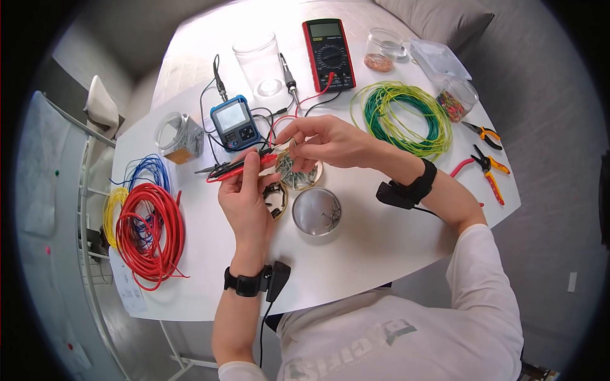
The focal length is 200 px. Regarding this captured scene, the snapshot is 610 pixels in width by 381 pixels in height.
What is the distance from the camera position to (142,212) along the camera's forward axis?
33.7cm

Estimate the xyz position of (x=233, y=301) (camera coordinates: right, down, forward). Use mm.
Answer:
(-121, 150, 243)

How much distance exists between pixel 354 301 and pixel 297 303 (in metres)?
0.128

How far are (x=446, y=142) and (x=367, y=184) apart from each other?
0.727 feet

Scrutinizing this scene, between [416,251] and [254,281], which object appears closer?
[254,281]

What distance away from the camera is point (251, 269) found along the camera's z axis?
250mm

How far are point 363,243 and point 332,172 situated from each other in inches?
5.44

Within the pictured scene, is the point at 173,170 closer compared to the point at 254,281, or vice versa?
the point at 254,281

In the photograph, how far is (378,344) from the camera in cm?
21.7

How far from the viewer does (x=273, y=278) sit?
0.894 feet

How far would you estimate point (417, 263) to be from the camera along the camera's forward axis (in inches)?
12.66

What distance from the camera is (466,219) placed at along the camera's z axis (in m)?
0.261

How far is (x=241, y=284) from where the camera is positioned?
0.804ft

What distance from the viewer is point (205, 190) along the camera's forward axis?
35.3 centimetres

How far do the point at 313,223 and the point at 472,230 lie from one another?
26.8 centimetres

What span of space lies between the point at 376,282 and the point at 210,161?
15.97 inches

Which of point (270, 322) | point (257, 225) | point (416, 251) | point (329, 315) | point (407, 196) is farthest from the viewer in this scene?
point (270, 322)

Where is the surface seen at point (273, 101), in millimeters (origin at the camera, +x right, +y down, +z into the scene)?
(-94, -217, 386)

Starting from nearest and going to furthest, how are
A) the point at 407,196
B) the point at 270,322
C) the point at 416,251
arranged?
the point at 407,196 → the point at 416,251 → the point at 270,322

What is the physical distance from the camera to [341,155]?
9.20 inches

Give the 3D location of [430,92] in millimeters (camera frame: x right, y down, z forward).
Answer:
(297, -279, 388)

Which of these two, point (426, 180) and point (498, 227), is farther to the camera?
point (498, 227)

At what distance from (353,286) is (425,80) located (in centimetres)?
53.6
